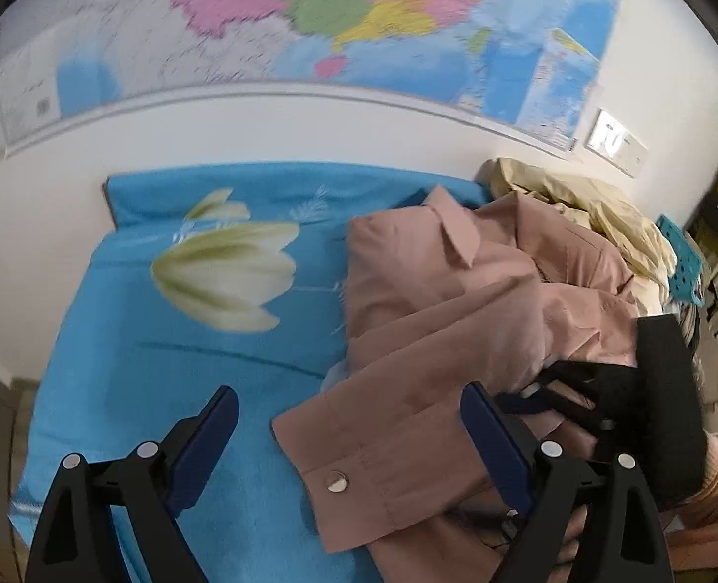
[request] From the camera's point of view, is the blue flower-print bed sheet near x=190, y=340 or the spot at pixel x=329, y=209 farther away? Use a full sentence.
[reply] Checking the spot at pixel x=329, y=209 against the blue flower-print bed sheet near x=190, y=340, the farther from the camera turns out to be the spot at pixel x=329, y=209.
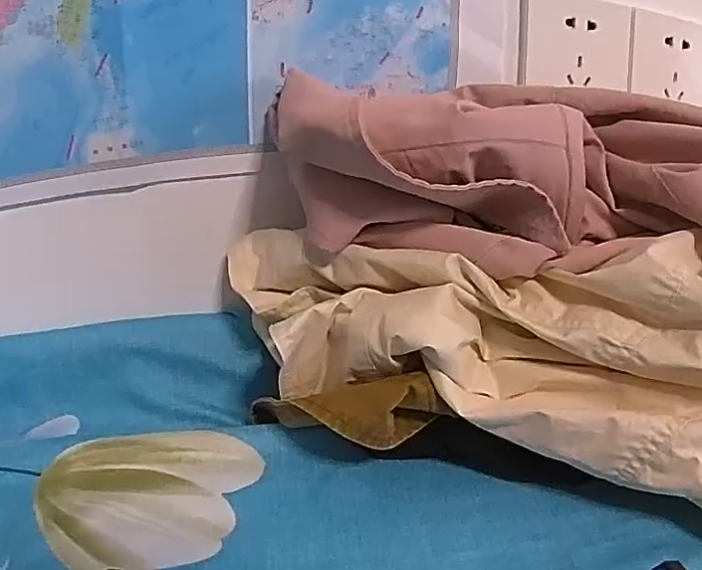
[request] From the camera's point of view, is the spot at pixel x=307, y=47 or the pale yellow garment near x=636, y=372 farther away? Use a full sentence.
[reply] Checking the pale yellow garment near x=636, y=372 against the spot at pixel x=307, y=47, the farther from the camera turns out to be the spot at pixel x=307, y=47.
